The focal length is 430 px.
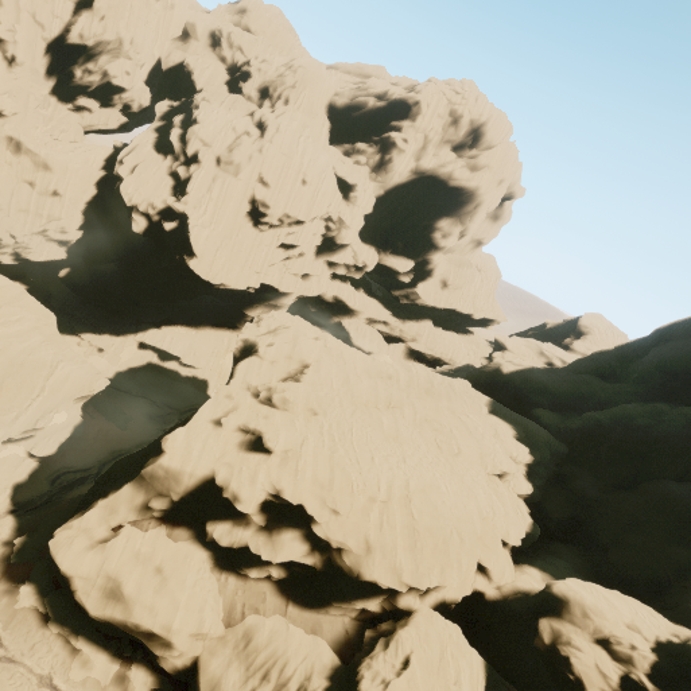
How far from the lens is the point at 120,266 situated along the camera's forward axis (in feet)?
182

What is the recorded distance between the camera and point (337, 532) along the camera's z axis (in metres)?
23.8

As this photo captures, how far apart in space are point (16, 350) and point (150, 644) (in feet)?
84.8

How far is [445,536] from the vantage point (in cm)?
2466

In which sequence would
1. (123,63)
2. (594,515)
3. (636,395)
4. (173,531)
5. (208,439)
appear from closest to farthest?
(173,531), (208,439), (594,515), (636,395), (123,63)

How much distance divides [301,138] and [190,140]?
14920mm

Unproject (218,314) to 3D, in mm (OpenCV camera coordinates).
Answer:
(-20991, -4986, 69453)

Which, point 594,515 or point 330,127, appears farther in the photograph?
point 330,127

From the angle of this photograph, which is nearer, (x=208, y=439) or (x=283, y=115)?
(x=208, y=439)

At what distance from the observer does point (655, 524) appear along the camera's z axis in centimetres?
3045

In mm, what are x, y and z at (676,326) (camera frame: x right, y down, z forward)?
(33141, -1768, 46346)

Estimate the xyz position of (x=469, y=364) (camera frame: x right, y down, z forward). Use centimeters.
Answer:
(2145, 349, 7782)

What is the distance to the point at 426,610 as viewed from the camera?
22062 mm

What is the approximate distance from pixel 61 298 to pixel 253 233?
2743 centimetres

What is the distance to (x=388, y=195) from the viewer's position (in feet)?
249

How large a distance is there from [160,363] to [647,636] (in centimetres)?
5752

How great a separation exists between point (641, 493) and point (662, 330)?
2210 cm

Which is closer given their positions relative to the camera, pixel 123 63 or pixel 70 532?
pixel 70 532

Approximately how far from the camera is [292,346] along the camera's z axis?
3852 cm

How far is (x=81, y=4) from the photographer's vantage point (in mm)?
48789

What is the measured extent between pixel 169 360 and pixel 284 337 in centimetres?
2818

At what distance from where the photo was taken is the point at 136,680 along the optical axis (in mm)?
20628

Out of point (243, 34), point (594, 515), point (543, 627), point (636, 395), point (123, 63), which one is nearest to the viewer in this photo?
point (543, 627)
